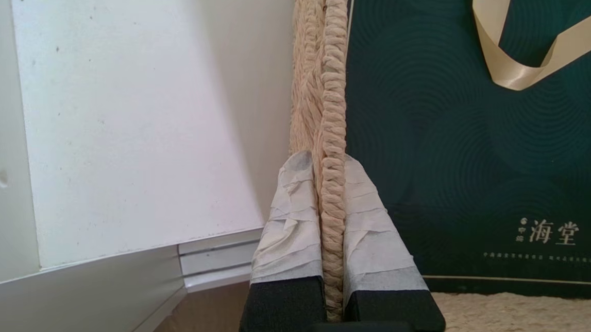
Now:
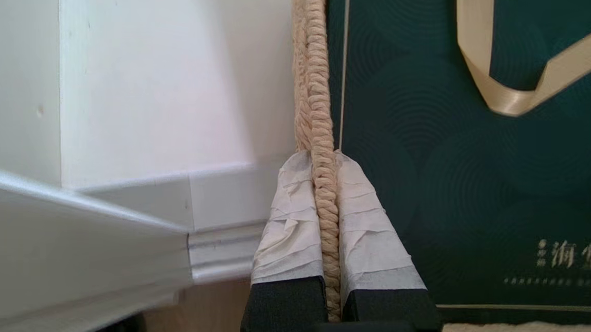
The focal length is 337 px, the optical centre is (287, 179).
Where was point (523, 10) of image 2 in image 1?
out of view
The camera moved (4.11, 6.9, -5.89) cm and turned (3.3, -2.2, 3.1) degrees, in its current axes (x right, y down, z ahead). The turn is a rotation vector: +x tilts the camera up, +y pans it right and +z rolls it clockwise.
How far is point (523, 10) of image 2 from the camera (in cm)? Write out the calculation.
Same point in image 1: out of view, so can't triangulate
Estimated depth ~ 19.8 cm
